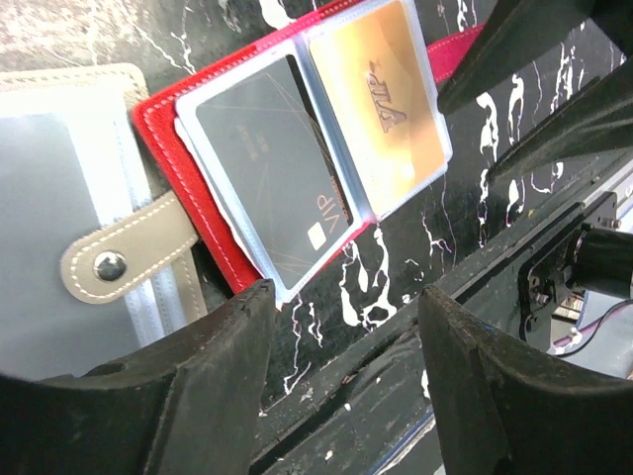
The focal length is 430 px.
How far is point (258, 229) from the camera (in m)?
0.173
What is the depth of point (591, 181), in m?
0.442
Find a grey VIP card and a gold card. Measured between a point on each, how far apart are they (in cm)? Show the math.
Grey VIP card: at (258, 123), depth ~ 16.5 cm
Gold card: at (363, 53), depth ~ 18.7 cm
Difference in the image plane ~ 5.5 cm
Depth difference = 18.7 - 16.5 = 2.2 cm
Distance = sqrt(difference in the image plane**2 + depth difference**2) = sqrt(5.5**2 + 2.2**2) = 5.9 cm
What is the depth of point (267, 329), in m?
0.139
